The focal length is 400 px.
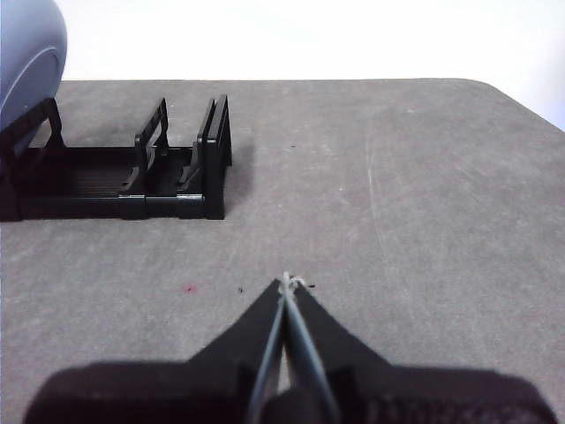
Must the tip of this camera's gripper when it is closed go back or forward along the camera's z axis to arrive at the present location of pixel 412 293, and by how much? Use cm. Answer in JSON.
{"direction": "forward", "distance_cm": 16.5}

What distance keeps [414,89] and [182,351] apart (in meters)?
0.601

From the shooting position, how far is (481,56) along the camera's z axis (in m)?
0.715

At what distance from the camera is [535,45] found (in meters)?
0.708

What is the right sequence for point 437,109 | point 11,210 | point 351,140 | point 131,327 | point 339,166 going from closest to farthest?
point 131,327
point 11,210
point 339,166
point 351,140
point 437,109

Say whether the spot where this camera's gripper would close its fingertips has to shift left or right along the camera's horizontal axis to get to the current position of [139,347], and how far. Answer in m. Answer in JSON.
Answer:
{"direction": "left", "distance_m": 0.093}

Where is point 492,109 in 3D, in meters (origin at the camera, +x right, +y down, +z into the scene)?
(0.307, -0.153, 0.607)

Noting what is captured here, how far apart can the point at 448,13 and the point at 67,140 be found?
0.619 metres

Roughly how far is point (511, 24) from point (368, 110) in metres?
0.328

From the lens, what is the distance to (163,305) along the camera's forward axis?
0.275 metres

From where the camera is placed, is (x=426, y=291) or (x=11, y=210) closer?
(x=426, y=291)

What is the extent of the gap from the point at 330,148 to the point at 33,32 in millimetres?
314

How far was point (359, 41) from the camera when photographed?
689 millimetres

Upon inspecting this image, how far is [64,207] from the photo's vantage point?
0.351m

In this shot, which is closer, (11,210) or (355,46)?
(11,210)

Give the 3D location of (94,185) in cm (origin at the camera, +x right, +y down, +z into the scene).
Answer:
(-19.3, -2.5, 39.4)

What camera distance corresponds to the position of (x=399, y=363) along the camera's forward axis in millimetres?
241

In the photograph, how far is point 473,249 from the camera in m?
0.330

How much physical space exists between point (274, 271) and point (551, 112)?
74.9 cm

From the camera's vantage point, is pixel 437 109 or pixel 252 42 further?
pixel 252 42

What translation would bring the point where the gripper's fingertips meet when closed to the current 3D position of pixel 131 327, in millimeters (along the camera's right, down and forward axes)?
(-103, 46, 135)

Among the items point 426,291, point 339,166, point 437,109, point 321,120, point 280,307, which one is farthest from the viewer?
point 437,109

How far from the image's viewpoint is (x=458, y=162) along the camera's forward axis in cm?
46.2

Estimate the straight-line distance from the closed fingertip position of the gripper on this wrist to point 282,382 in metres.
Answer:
0.125

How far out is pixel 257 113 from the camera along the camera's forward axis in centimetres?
58.3

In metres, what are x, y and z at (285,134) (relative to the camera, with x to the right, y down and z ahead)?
(-0.005, -0.100, 0.520)

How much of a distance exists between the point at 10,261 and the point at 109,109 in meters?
0.333
